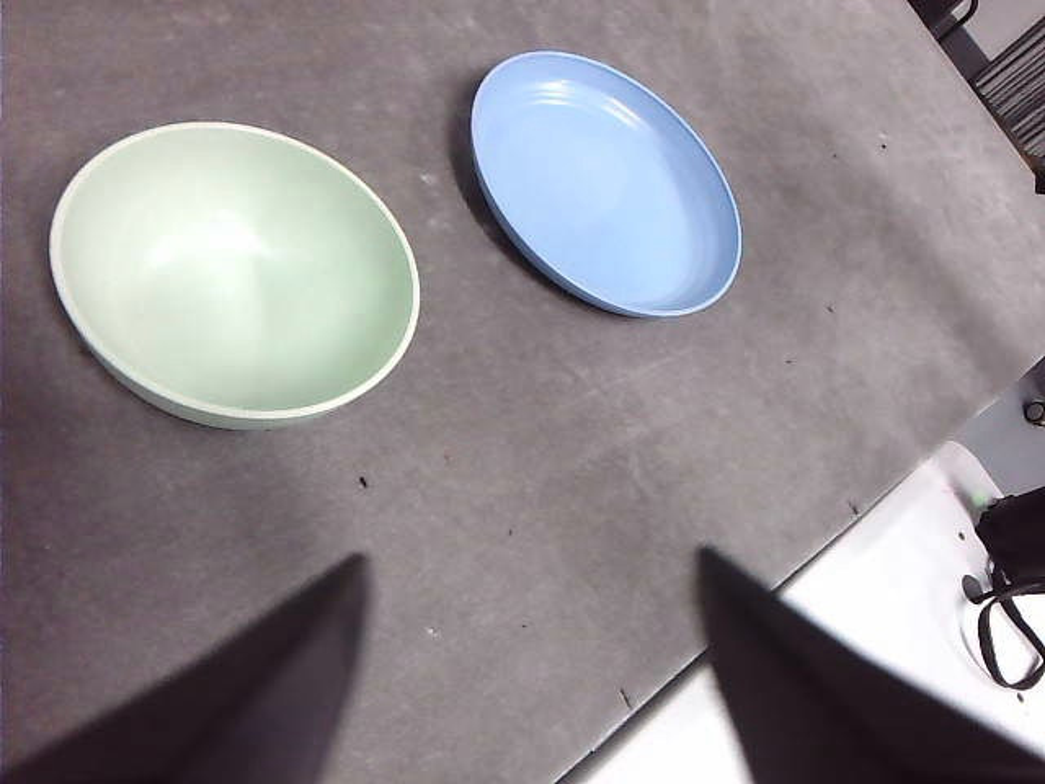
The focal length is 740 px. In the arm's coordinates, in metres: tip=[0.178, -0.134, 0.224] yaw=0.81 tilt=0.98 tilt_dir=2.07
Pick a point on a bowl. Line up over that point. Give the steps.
Bowl: at (234, 271)
Where the gripper would land: (315, 734)
Error right in the image ≈ -0.068 m
Error up in the image ≈ 0.186 m
Image right, in the arm's axes = (cos(yaw), sin(yaw)) = (cos(0.81), sin(0.81)) = (0.689, 0.724)
Image up, in the arm's axes = (-sin(yaw), cos(yaw)) = (-0.724, 0.689)
Move = error right * image right + error up * image up = -0.068 * (0.689, 0.724) + 0.186 * (-0.724, 0.689) = (-0.182, 0.079) m
Target = tip + move = (0.178, -0.134) + (-0.182, 0.079) = (-0.004, -0.055) m
Length of the move = sqrt((-0.182)^2 + 0.079^2) = 0.198 m
Already lined up (within 0.02 m)? 0.198 >= 0.02, so no
